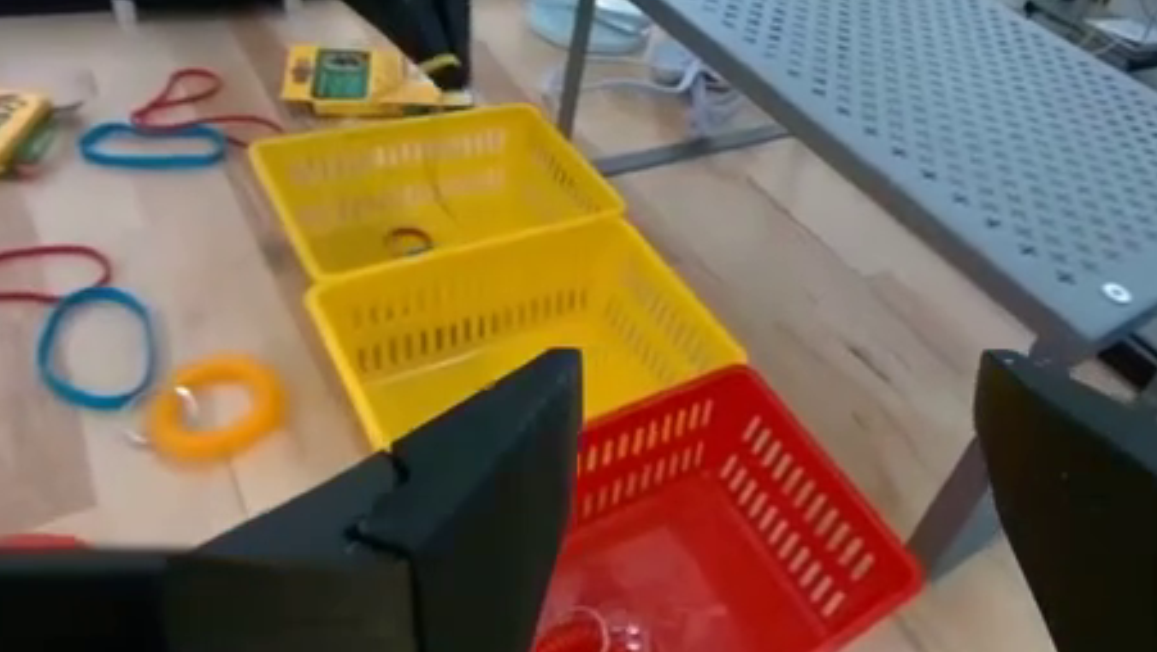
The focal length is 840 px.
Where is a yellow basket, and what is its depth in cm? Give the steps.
Pixel: (388, 188)
Edges: (278, 212), (572, 149)
Apparent size = √((572 - 278)² + (212 - 149)²) = 301 px
Physical size ≈ 15.2 cm
Distance from the camera = focal length · physical size / apparent size = 840 · 15.2 / 301 = 42.4 cm
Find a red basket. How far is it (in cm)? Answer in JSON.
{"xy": [732, 548], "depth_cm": 34.8}
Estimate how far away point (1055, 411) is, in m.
0.086
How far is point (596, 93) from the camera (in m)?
0.630
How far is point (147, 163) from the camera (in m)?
0.454
